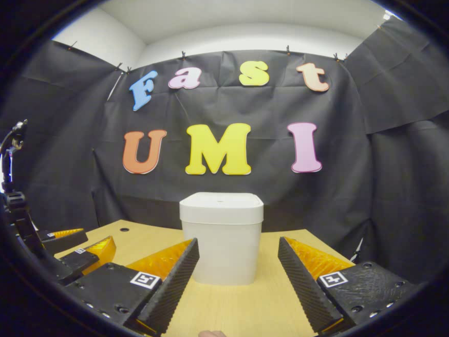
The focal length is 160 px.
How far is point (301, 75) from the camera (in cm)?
84.4
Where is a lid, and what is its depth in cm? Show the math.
Pixel: (215, 208)
Edge pixels: (179, 207), (262, 209)
Apparent size = sqrt((262 - 179)**2 + (209 - 207)**2) = 83 px
Physical size ~ 18.6 cm
Distance = focal length * physical size / apparent size = 160 * 18.6 / 83 = 35.9 cm
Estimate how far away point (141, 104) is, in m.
0.905
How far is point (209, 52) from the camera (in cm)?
92.8
